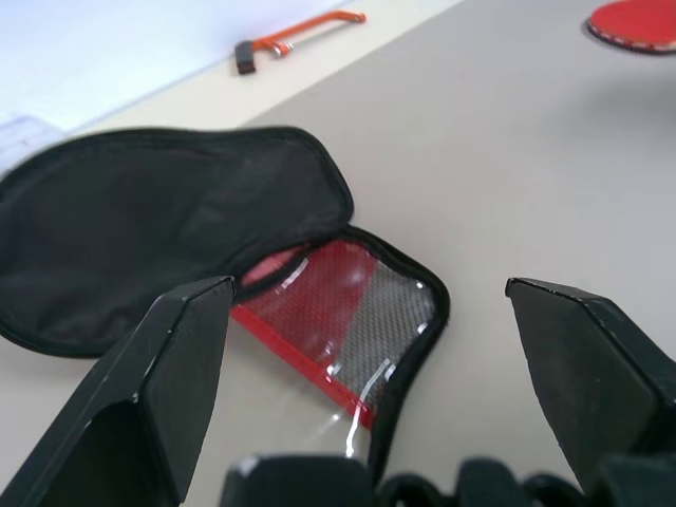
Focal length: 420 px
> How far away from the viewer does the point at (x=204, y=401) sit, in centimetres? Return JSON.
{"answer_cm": 8.1}
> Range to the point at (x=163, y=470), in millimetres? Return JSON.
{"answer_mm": 64}
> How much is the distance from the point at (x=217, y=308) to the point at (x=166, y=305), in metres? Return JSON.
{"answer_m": 0.017}
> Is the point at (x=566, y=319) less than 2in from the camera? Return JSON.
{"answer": false}
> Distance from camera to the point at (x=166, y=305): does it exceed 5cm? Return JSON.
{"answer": true}
